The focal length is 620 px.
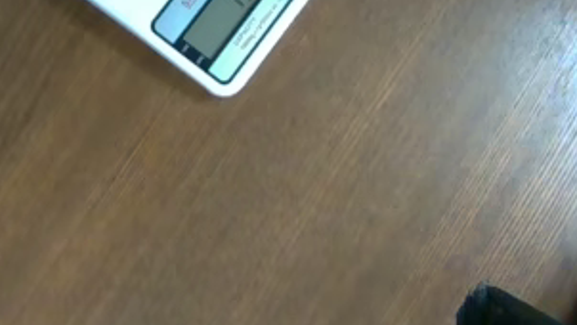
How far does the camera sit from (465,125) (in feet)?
1.239

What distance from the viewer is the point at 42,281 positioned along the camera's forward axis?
344mm

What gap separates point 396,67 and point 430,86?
0.073ft

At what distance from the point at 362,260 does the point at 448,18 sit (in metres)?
0.150

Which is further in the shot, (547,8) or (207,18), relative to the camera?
(547,8)

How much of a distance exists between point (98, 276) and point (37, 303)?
0.125ft

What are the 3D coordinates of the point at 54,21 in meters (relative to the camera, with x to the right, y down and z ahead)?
(-0.141, -0.084, 0.352)

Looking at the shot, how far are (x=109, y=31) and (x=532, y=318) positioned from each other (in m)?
0.314

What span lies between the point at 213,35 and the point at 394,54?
0.108m

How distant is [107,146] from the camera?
35.2 cm

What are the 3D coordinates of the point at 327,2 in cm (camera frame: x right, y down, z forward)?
(2.3, -9.5, 37.2)

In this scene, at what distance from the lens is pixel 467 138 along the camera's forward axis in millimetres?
377

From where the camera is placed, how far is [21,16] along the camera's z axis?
0.349m

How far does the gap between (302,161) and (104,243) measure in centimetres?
12.3

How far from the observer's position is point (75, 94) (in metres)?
0.351

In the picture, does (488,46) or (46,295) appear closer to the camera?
(46,295)

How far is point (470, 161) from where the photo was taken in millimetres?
377

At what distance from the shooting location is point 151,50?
0.358 m

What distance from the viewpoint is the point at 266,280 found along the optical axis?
0.360 meters

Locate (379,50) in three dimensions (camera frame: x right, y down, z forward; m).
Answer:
(0.052, -0.066, 0.374)

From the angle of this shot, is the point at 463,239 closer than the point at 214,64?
No
